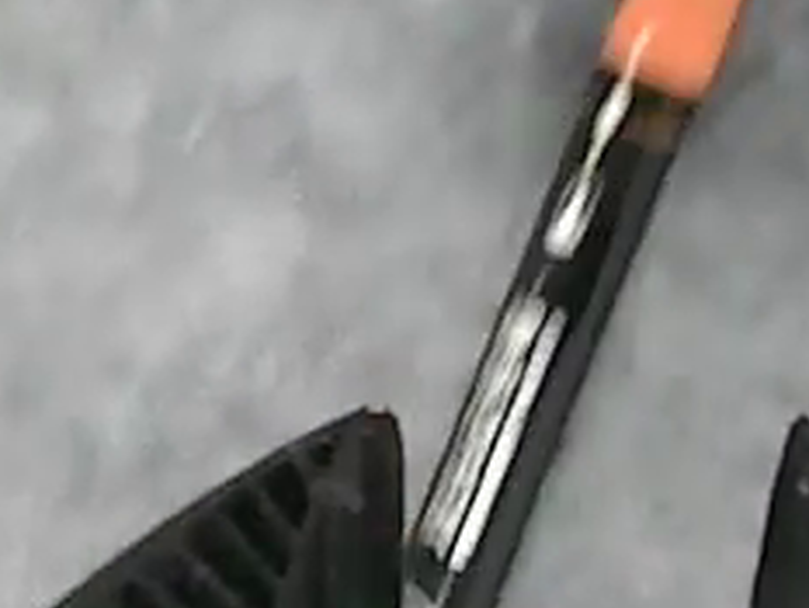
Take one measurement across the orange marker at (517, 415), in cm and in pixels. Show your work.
True size ~ 1.0 cm
Edge pixels: (465, 395), (562, 433)
Size in the image = sqrt((562 - 465)**2 + (433 - 395)**2) = 104 px
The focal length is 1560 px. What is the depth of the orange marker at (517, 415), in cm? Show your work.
Distance = focal length * true size / size in the image = 1560 * 1.0 / 104 = 15.0 cm
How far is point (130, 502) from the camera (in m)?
0.162
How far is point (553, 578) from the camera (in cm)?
16.0
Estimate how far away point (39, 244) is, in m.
0.159
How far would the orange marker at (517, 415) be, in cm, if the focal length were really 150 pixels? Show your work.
Distance = focal length * true size / size in the image = 150 * 1.0 / 104 = 1.4 cm
